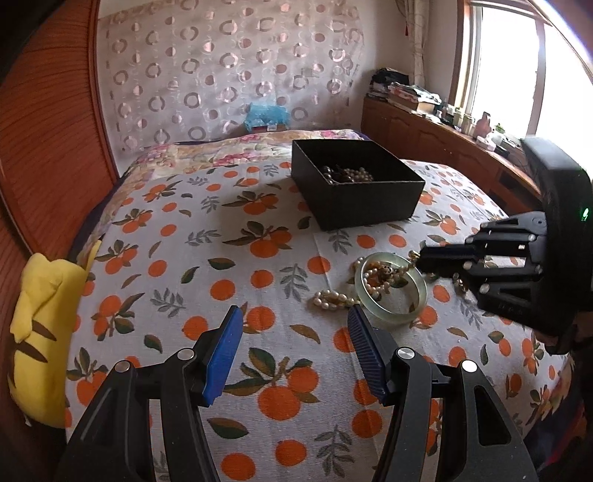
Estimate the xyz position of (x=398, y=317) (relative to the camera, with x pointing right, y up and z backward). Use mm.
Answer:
(81, -51, -162)

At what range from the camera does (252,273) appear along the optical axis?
19.7cm

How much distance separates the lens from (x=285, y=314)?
170mm

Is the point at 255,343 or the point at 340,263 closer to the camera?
the point at 255,343

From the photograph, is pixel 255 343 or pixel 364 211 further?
pixel 364 211

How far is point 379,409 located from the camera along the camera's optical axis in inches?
4.71

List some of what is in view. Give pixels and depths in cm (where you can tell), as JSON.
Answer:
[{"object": "floral quilt", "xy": [237, 151], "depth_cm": 111.1}, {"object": "bed", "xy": [260, 282], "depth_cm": 19.1}, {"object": "hanging", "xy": [229, 66], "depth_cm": 135.6}, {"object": "yellow plush", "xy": [41, 308]}, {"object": "low wooden cabinet", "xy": [426, 134], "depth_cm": 130.5}, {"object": "bright window", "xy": [519, 63]}]

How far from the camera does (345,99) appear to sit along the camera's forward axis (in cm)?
178.3

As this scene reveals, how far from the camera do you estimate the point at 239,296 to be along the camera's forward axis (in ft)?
0.591

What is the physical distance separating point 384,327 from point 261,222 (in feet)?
0.535

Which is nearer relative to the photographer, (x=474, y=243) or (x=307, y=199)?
(x=474, y=243)

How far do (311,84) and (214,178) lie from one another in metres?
1.935

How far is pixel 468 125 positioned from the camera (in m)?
1.121

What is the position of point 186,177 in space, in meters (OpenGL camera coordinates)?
(-0.173, 0.119, -0.318)

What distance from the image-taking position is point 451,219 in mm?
276

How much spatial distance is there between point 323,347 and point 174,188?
295 millimetres

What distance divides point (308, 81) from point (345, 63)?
405mm

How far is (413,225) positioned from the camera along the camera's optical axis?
0.843ft
